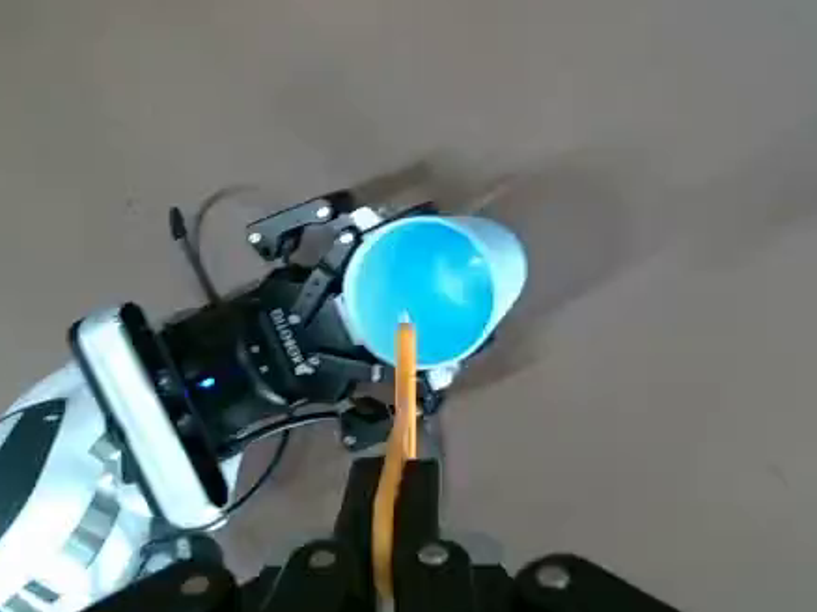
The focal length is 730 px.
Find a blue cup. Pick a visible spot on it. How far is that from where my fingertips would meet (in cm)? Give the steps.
Where the fingertips would meet: pixel (401, 489), depth ≈ 15.6 cm
Blue cup: pixel (448, 271), depth ≈ 34.2 cm
Forward = object depth − fingertip depth = 34.2 − 15.6 = 18.6 cm
Right of the fingertips ≈ 1.2 cm
Down from the fingertips ≈ -3.8 cm
Straight-line distance = √(forward² + right² + down²) = √(18.6² + 1.2² + (-3.8)²) = 19.0 cm
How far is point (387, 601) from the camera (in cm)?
12.1
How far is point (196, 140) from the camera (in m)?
0.485
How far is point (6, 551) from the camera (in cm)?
33.3
